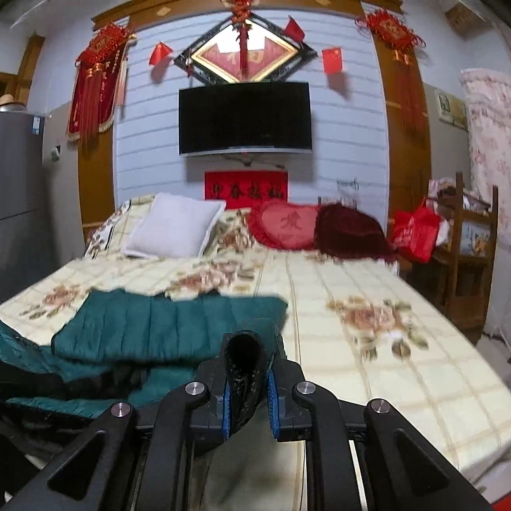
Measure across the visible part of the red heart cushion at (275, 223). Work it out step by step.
Physical span ≈ 37.3 cm
Edge pixels: (247, 219), (314, 229)
Span in the image = √((314 − 247)² + (229 − 219)²) = 68 px
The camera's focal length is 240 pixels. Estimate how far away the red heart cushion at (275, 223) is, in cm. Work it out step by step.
Depth = focal length × physical span / span in the image = 240 × 37.3 / 68 = 131.6 cm
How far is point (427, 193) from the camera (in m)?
1.123
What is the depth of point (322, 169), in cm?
124.4
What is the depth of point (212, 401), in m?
0.072
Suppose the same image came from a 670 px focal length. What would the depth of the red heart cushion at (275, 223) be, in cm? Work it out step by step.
Depth = focal length × physical span / span in the image = 670 × 37.3 / 68 = 367.5 cm
